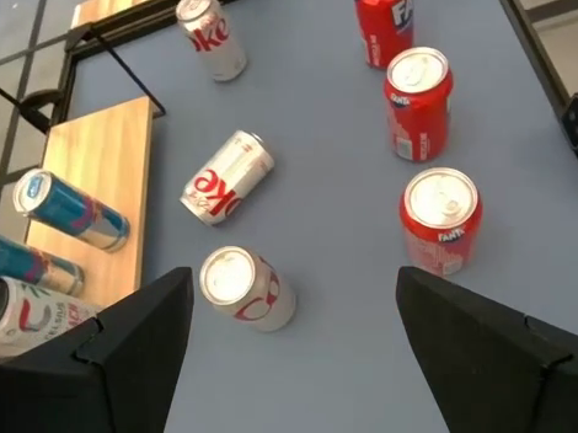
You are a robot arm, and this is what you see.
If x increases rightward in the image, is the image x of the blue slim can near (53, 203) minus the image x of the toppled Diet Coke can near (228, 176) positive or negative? negative
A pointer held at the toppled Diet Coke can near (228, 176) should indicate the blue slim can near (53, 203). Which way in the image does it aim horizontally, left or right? left
